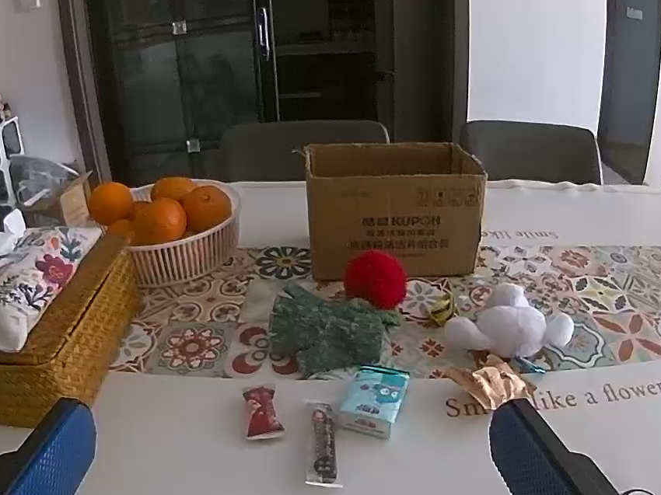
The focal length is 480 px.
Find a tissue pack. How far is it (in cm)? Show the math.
Pixel: (374, 399)
Opposite edges: (345, 392), (400, 407)
Size in pixels = sqrt((400 - 345)^2 + (407 - 392)^2) = 57 px
Real size: about 5.3 cm
Depth = focal length * real size / size in pixels = 480 * 5.3 / 57 = 44.6 cm
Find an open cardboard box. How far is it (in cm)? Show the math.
Pixel: (396, 213)
Opposite edges: (307, 214), (484, 206)
Size in pixels = sqrt((484 - 307)^2 + (214 - 206)^2) = 177 px
Real size: about 23.1 cm
Depth = focal length * real size / size in pixels = 480 * 23.1 / 177 = 62.6 cm
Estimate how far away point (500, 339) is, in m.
0.475
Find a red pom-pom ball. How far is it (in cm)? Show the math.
Pixel: (376, 277)
Opposite edges: (347, 266), (406, 290)
Size in pixels = sqrt((406 - 347)^2 + (290 - 266)^2) = 64 px
Real size: about 7.7 cm
Depth = focal length * real size / size in pixels = 480 * 7.7 / 64 = 57.8 cm
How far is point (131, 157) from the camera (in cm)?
198.4
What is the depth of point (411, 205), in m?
0.588
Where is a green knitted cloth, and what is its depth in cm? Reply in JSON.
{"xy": [327, 335], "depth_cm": 51.3}
